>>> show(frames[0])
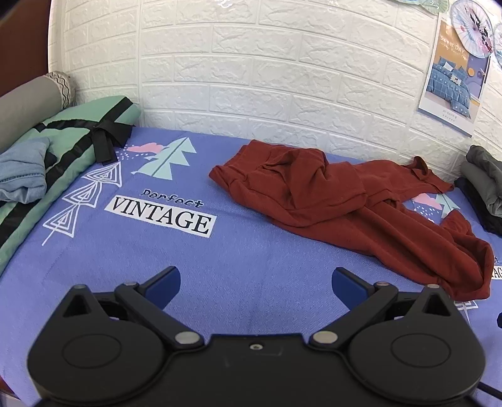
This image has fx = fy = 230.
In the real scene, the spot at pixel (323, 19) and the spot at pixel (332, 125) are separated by 0.254 m, point to point.
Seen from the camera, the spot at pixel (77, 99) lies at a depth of 0.523 m.
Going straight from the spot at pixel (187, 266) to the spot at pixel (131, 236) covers 0.090 m.
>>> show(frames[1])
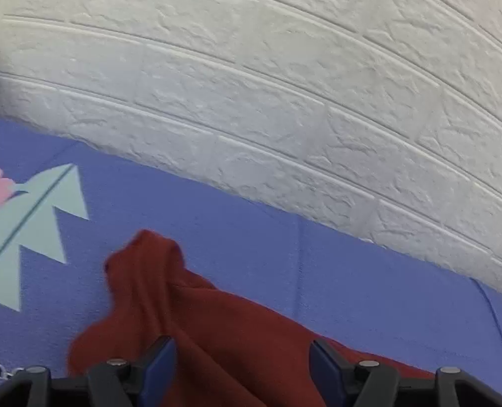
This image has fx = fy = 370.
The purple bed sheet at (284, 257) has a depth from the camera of 0.317 m.
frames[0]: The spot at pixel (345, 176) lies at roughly 0.333 m from the camera.
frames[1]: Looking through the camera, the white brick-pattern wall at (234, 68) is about 0.354 m away.
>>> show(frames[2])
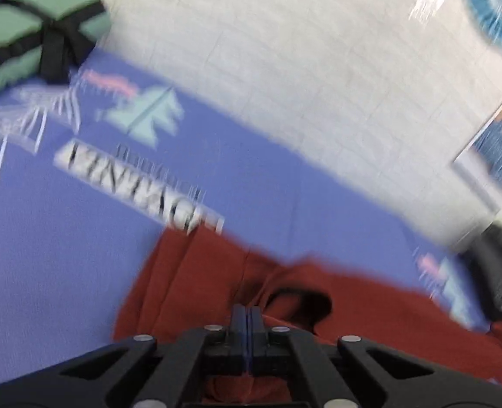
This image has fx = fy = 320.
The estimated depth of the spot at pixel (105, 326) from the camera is 0.180 m.
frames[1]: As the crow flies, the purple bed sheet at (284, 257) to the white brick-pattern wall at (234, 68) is 0.191 m.
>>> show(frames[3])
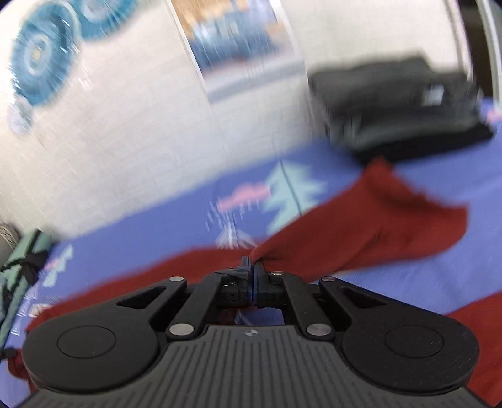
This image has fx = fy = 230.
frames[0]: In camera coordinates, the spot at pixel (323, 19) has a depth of 0.347 m.
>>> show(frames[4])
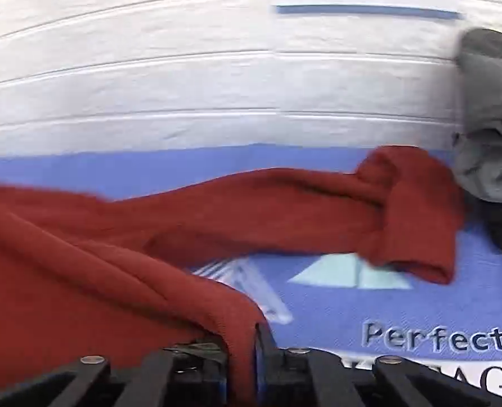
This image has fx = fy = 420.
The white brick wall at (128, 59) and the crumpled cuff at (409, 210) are 0.400 m apart.
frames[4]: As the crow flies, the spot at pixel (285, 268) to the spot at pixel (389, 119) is 0.264 m.
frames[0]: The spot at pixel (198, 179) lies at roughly 0.372 m from the camera.
